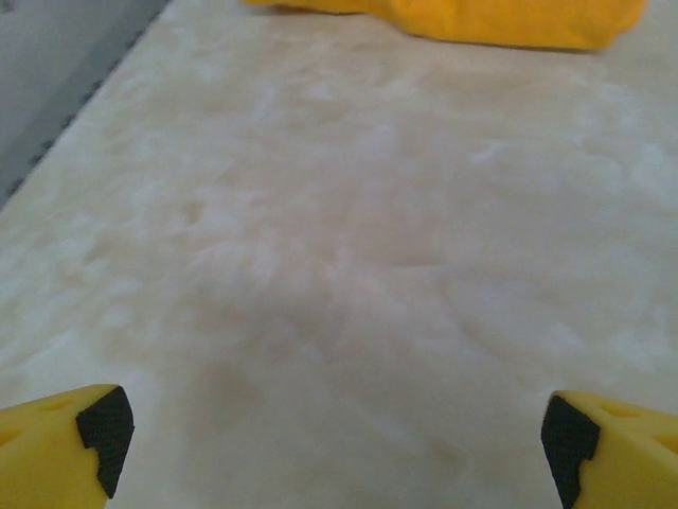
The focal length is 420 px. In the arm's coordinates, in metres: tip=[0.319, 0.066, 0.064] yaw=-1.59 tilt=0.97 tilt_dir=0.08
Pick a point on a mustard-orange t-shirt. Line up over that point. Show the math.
Mustard-orange t-shirt: at (498, 19)
Going straight down, the gripper lands at: (356, 436)
Gap right in the picture: about 0.073 m
Gap up in the picture: about 0.175 m
Picture right, in the arm's axes = (cos(yaw), sin(yaw)) = (cos(-1.59), sin(-1.59)) = (-0.019, -1.000)
Picture up, in the arm's axes = (-sin(yaw), cos(yaw)) = (1.000, -0.019)
Move = gap right * picture right + gap up * picture up = 0.073 * (-0.019, -1.000) + 0.175 * (1.000, -0.019) = (0.174, -0.076) m
Goal = tip + move = (0.319, 0.066) + (0.174, -0.076) = (0.493, -0.010) m
Length of the move = sqrt(0.174^2 + (-0.076)^2) = 0.190 m
Lined up to begin with (within 0.02 m)? 0.190 >= 0.02, so no
